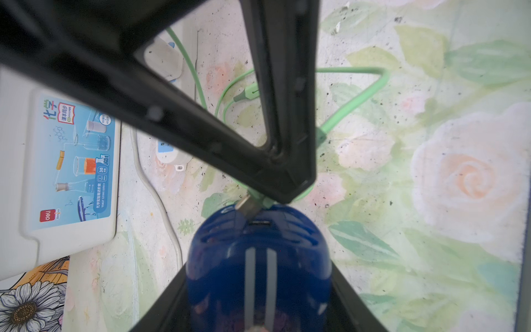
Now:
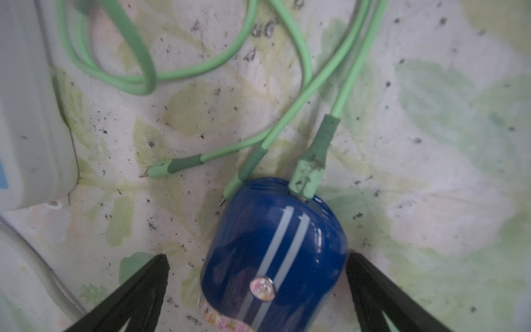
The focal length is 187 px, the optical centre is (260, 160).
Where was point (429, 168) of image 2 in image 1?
[351, 126]
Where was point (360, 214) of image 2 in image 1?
[323, 154]
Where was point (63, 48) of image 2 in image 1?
[200, 98]
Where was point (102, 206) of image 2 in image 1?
[201, 168]
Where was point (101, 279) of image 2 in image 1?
[191, 214]
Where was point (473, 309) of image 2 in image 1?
[391, 202]
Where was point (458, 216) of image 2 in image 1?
[369, 148]
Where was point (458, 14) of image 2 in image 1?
[350, 65]
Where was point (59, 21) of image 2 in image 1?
[201, 88]
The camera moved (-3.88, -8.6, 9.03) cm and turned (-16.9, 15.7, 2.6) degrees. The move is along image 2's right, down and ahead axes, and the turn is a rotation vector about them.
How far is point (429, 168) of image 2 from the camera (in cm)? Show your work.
Same point in image 1: (351, 126)
Lens distortion: small
Corrected for the turn = (351, 126) rotated by (16.9, -15.7, -2.6) degrees = (297, 67)
Parallax in x = 297 - 429 = -132 px
Pixels from centre = 297 - 260 = 37 px
Depth = (focal length × move right - pixels from centre × move ahead) / parallax = (187 × (-3.88) - 37 × 9.03) / (-132) = (-725.56 - 334.11) / (-132) = -1059.67 / (-132) = 8.0 cm
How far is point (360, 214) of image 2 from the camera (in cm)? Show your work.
Same point in image 1: (323, 154)
Lens distortion: small
Corrected for the turn = (323, 154) rotated by (16.9, -15.7, -2.6) degrees = (270, 96)
Parallax in y = 96 - 214 = -118 px
Pixels from centre = 96 - 160 = -64 px
Depth = (focal length × move down - pixels from centre × move ahead) / parallax = (187 × (-8.6) - (-64) × 9.03) / (-118) = (-1608.2 - (-577.92)) / (-118) = -1030.28 / (-118) = 8.7 cm
